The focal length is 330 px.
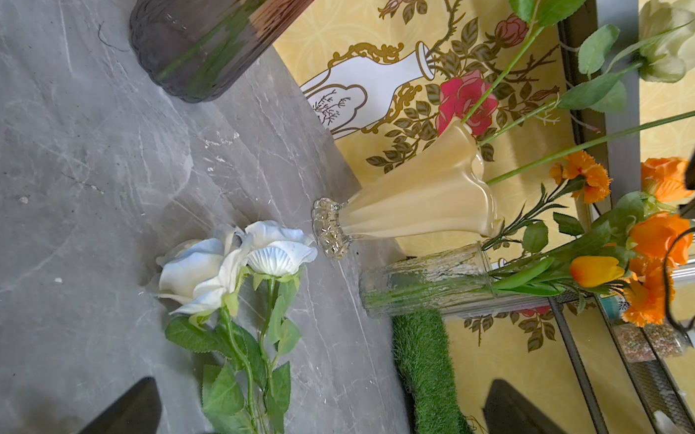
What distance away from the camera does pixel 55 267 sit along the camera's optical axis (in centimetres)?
19.0

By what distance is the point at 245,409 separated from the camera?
269mm

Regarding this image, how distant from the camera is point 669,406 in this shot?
64.2 centimetres

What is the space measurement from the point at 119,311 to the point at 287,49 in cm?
48.0

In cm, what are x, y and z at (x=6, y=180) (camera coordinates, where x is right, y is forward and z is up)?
(-20.4, 17.8, 2.1)

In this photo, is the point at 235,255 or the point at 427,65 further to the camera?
the point at 427,65

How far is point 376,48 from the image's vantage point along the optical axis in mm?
553

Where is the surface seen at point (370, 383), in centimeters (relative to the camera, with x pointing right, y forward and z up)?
(3.1, 50.0, -23.0)

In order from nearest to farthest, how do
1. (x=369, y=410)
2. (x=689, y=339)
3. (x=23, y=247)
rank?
1. (x=23, y=247)
2. (x=369, y=410)
3. (x=689, y=339)

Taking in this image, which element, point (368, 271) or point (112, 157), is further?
point (368, 271)

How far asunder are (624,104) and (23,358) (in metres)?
0.579

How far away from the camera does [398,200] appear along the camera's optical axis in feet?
1.392

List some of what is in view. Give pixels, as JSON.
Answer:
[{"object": "clear vase", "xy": [425, 282]}]

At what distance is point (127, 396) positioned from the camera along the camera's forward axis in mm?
82

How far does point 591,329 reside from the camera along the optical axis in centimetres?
80.4

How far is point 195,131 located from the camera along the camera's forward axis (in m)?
0.323

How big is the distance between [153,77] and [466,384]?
3.025 ft

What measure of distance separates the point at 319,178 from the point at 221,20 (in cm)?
30.1
